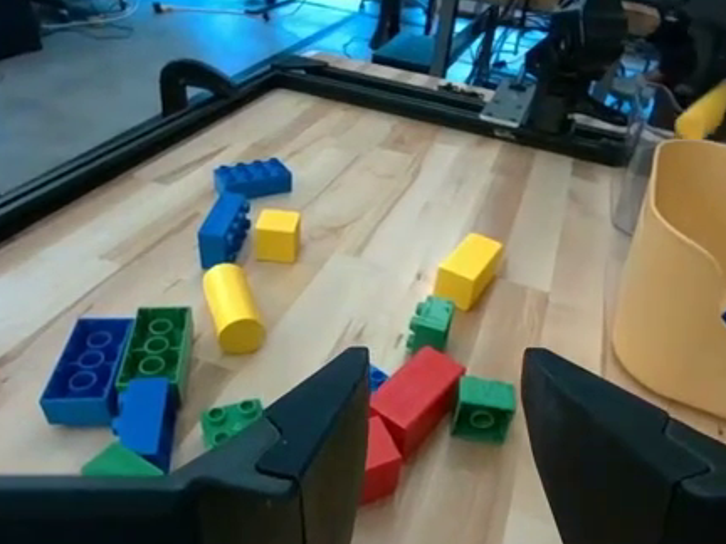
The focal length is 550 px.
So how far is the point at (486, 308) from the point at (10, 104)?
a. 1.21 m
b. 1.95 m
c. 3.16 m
c
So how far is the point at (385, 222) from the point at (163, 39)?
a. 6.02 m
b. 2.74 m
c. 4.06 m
c
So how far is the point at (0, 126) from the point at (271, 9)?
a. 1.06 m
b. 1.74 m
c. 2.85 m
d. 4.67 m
c
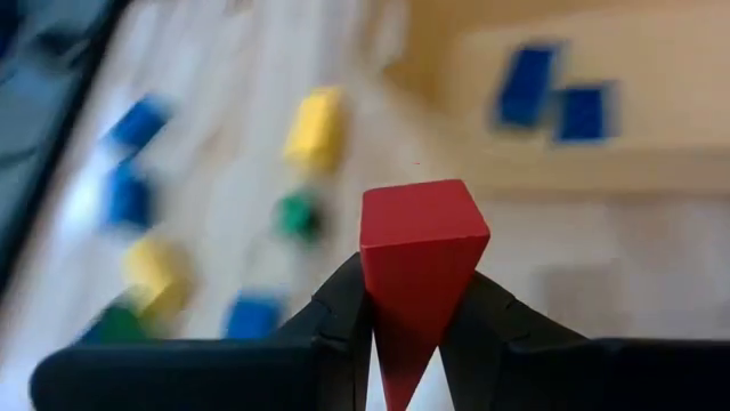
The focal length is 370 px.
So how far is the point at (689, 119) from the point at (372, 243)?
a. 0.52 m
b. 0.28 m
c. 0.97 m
b
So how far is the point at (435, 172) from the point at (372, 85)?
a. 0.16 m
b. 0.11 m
b
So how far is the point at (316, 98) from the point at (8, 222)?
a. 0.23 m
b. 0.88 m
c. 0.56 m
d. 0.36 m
d
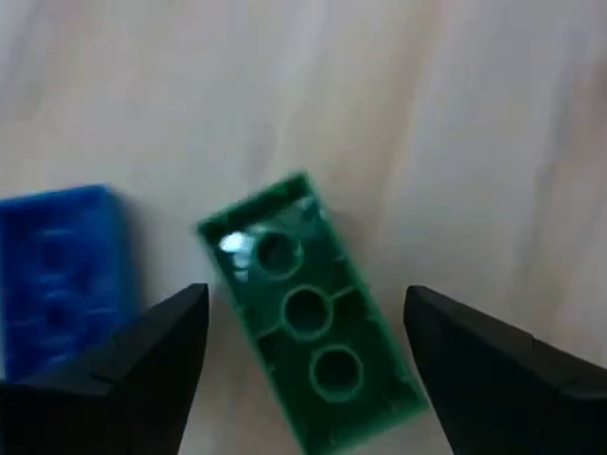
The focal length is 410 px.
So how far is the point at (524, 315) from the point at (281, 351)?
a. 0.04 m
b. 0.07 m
b
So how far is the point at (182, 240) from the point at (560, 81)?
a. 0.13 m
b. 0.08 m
a
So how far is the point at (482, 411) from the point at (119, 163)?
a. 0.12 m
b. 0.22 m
a
